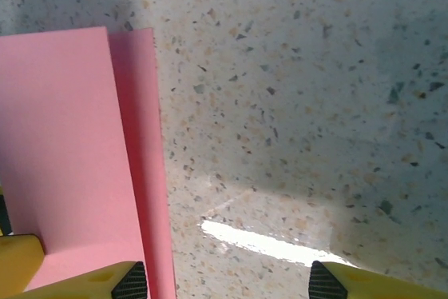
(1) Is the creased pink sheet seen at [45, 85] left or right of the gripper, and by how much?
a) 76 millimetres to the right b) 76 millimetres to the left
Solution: b
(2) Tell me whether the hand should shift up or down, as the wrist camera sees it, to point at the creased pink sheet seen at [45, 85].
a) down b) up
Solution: b
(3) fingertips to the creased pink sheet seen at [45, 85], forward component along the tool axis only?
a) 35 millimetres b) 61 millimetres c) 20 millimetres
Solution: b
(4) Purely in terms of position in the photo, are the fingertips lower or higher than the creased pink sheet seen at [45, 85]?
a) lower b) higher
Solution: a
